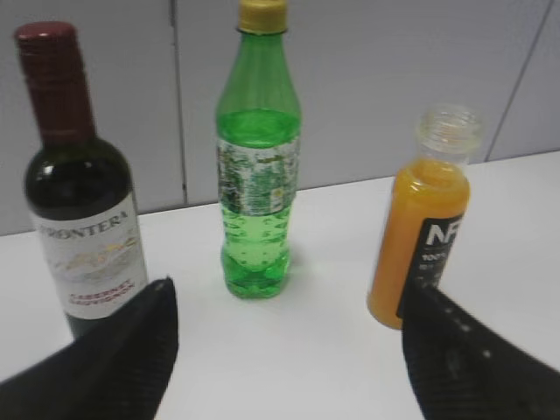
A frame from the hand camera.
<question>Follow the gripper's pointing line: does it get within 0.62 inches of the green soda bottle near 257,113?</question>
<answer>No.</answer>
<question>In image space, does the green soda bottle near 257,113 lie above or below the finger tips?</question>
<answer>Above.</answer>
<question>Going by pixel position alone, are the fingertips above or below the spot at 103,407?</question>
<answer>Above.</answer>
